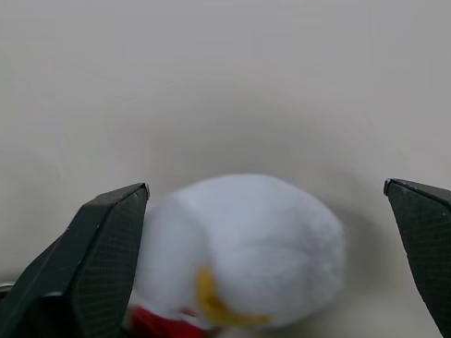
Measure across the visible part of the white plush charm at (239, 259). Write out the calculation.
Physical size: about 4.4 cm
Opposite edges: (239, 175), (239, 327)
Size in pixels = 327 - 175 = 152 px
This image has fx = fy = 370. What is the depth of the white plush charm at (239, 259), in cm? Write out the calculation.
Depth = focal length * physical size / size in pixels = 370 * 4.4 / 152 = 10.7 cm
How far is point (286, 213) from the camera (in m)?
0.104
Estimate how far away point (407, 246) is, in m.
0.093
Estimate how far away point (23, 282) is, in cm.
6.2
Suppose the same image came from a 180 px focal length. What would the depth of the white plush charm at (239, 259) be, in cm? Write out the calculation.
Depth = focal length * physical size / size in pixels = 180 * 4.4 / 152 = 5.2 cm
